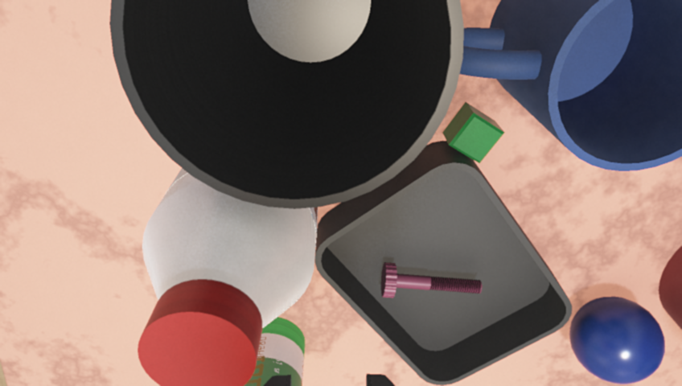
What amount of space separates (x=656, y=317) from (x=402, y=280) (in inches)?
6.58

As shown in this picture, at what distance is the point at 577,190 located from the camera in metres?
0.270

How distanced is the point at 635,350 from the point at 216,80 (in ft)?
0.813

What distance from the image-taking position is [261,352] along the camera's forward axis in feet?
0.923

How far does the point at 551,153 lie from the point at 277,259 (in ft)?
0.566

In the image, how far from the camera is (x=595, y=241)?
0.936 feet

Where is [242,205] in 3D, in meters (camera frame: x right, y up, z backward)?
(-0.029, -0.004, -0.151)

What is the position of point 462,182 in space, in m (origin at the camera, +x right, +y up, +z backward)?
(0.063, 0.005, -0.264)

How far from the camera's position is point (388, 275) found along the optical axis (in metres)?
0.272

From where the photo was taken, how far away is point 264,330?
29.7cm

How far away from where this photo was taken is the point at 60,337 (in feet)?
1.032

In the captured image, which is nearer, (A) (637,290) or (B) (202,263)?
(B) (202,263)

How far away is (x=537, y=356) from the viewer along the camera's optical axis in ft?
1.070

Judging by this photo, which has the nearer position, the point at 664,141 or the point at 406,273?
the point at 664,141

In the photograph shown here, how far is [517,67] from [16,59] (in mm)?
221

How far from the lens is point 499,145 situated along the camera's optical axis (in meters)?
0.257

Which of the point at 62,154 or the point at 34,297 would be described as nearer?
the point at 62,154

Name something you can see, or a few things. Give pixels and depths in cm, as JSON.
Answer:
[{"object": "bolt", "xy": [423, 282], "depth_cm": 27.8}, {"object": "ball", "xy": [617, 340], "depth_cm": 26.7}, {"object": "bottle", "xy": [219, 281], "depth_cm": 13.4}, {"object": "cube", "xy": [472, 133], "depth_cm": 23.4}, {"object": "mug", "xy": [597, 75], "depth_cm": 23.7}, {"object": "tray", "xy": [442, 247], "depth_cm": 28.2}]
